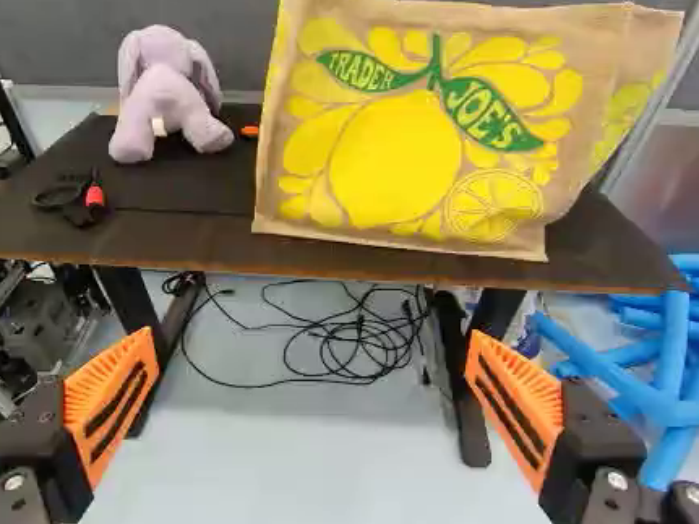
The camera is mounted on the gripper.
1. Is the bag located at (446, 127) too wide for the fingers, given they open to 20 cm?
Yes.
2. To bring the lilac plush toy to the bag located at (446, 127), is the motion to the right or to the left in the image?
Right.
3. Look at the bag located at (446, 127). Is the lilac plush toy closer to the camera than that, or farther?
Farther.
